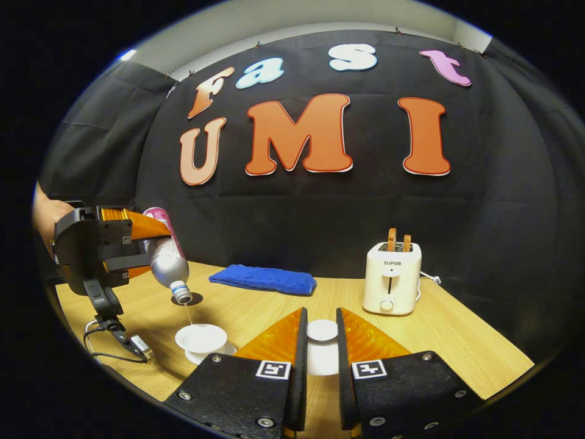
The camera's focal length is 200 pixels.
Query: Estimate how far from the lens the spot at pixel (464, 286) is.
Options: 0.473 metres | 0.886 metres
Result: 0.473 metres
Query: Let me know the depth of the spot at pixel (372, 200).
Options: 0.554 metres | 0.297 metres
Result: 0.554 metres
Query: What's nearer the camera in this picture, the spot at pixel (378, 251) or the spot at pixel (208, 263)?
Options: the spot at pixel (208, 263) | the spot at pixel (378, 251)
Result: the spot at pixel (378, 251)
Query: Using depth, how far is the spot at pixel (378, 251) from the spot at pixel (208, 263)?
Options: 0.721 metres | 0.463 metres
Result: 0.721 metres
Query: Could you figure out which of the spot at pixel (270, 172) and the spot at pixel (367, 182) is farther away?
Options: the spot at pixel (270, 172) | the spot at pixel (367, 182)
Result: the spot at pixel (270, 172)
Query: Between the spot at pixel (367, 182) and the spot at pixel (270, 172), what's the distance?
Options: 0.160 metres | 0.319 metres
Result: 0.319 metres
Query: Could you estimate how far the spot at pixel (473, 239) is from the camera?
Options: 0.450 metres | 0.309 metres
Result: 0.450 metres
